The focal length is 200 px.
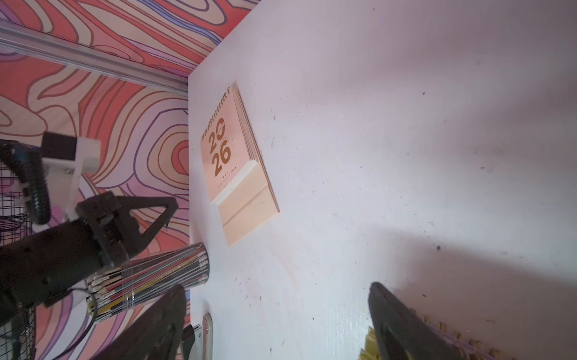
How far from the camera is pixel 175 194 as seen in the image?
0.575m

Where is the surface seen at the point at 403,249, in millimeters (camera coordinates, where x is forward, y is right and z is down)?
(161, 99, 52)

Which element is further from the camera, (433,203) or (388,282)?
(388,282)

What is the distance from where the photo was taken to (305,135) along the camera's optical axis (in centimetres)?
23.7

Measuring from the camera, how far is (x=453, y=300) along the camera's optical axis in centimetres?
13.8

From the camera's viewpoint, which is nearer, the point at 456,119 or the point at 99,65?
the point at 456,119

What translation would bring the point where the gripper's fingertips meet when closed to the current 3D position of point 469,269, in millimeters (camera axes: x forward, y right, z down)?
(36, 124, 4)

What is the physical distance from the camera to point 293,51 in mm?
251

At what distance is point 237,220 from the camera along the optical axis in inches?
13.54

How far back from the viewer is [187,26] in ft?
1.223

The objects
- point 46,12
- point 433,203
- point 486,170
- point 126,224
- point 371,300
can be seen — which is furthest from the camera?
point 46,12

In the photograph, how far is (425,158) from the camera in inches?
5.87

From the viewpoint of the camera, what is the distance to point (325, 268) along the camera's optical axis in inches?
8.57

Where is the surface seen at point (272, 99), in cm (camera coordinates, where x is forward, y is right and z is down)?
(28.1, -1.0, -10.5)

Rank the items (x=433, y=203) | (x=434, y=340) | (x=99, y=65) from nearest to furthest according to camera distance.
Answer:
(x=434, y=340) → (x=433, y=203) → (x=99, y=65)

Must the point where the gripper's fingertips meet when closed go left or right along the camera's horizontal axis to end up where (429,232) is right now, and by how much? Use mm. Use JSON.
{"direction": "right", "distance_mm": 109}

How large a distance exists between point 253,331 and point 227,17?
0.487 meters

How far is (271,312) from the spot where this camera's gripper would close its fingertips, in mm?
228

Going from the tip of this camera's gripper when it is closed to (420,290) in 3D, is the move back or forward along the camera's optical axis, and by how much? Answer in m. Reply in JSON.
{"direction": "forward", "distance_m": 0.057}

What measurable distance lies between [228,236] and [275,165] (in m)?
0.171

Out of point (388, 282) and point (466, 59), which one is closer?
point (466, 59)

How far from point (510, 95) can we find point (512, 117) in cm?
1.2

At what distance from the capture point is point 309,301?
0.768 ft

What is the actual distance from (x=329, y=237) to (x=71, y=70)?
617 millimetres

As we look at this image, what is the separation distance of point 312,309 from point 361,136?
186mm

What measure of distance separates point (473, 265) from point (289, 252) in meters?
0.175

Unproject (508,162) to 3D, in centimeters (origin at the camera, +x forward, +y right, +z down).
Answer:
(11.9, 13.5, -0.9)
